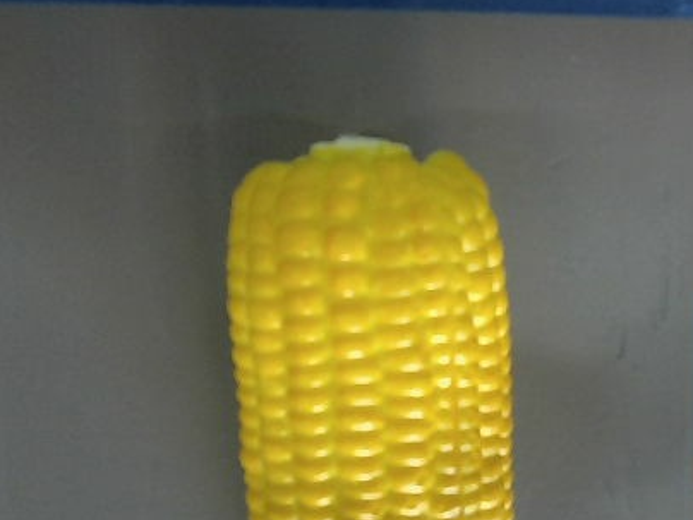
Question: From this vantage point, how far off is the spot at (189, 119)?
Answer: 168 mm

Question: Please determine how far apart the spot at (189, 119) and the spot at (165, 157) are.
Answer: 9 mm

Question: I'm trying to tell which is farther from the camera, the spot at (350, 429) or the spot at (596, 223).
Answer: the spot at (596, 223)

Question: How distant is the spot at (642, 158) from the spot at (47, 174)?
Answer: 126 mm

